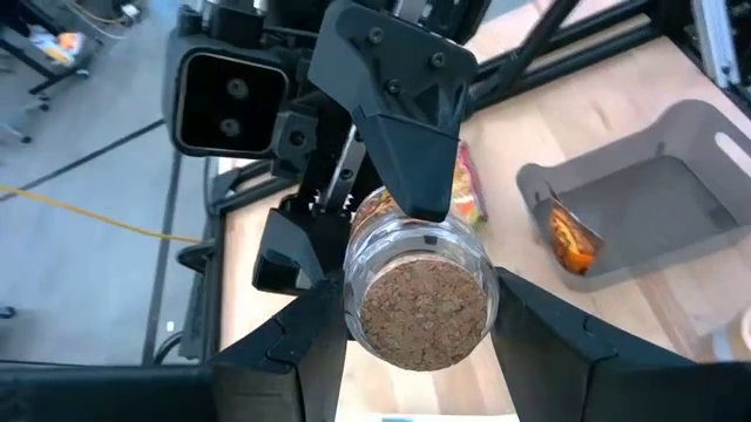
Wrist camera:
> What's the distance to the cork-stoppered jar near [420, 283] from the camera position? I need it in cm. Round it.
Approximately 9 cm.
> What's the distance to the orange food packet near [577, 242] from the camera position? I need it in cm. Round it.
Approximately 33 cm.
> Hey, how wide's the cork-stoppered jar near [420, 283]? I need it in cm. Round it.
I'd put it at 4 cm.
